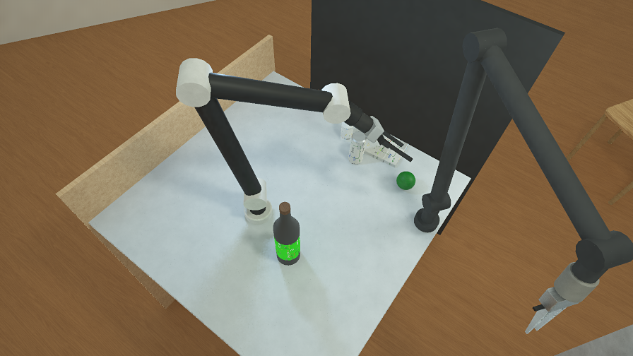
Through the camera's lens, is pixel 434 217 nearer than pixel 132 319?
Yes

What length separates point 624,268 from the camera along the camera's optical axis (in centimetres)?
230.3

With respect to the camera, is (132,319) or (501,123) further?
(132,319)

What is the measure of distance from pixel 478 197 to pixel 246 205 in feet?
5.907

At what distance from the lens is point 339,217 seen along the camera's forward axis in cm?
137.5

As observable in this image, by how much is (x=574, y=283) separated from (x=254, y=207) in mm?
857

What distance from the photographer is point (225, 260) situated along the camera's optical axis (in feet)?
4.184

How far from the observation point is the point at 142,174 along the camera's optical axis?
143.7cm

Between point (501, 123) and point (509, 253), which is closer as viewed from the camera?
point (501, 123)

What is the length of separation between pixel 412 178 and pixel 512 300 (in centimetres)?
125.8

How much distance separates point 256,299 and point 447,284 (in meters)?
1.376

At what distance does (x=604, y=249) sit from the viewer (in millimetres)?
708

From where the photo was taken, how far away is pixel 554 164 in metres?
0.770

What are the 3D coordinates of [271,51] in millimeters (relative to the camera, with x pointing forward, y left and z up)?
(1697, 189, 535)

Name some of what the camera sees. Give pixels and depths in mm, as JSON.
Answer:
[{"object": "ball", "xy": [405, 180], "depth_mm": 1395}, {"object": "can", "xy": [357, 147], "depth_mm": 1417}, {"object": "bottle", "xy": [287, 236], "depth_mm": 1113}]

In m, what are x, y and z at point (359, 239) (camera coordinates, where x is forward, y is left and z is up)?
(1.330, -0.144, -0.202)

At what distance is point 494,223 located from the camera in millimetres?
2447

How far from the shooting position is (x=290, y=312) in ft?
3.901
